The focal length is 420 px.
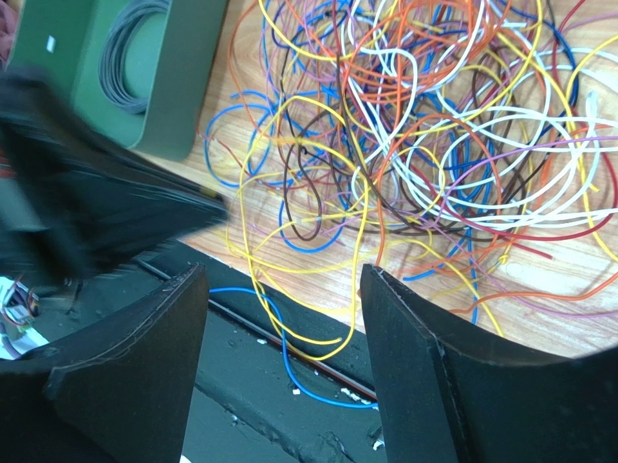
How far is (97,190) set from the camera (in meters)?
0.18

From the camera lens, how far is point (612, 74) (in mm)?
241

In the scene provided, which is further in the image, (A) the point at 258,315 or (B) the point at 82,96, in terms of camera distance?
(B) the point at 82,96

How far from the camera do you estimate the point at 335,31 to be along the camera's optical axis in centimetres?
29.9

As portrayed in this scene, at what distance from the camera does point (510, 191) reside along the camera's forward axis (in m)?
0.26

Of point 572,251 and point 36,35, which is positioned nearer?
point 572,251

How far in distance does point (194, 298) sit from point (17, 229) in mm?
96

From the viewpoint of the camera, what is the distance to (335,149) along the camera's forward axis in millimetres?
305

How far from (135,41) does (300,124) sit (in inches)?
8.62

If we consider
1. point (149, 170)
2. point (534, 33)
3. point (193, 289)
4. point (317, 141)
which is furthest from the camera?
point (317, 141)

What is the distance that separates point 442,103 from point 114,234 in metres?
0.20

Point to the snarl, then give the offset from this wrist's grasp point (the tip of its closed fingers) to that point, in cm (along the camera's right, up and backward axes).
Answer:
(458,126), offset (10.3, 8.3, -11.8)

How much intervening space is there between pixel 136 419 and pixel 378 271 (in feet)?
0.27

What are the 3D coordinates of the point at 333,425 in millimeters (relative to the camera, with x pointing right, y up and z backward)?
(17, -133, -285)

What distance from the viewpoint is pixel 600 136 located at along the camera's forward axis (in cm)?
24.2

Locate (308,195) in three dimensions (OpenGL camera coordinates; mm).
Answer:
(-1, 27, -311)

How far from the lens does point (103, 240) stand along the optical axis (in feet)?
0.66

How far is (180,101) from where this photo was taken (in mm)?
335
